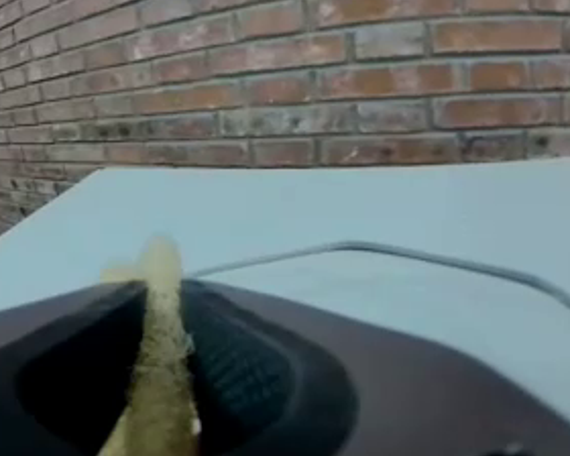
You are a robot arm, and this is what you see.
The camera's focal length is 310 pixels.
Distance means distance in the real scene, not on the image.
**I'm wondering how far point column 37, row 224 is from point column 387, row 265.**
It's about 43.2 centimeters.

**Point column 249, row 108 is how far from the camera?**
52.1 centimeters.

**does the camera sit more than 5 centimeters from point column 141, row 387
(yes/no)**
yes

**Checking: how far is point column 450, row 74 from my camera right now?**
It's 45.3 centimeters away.

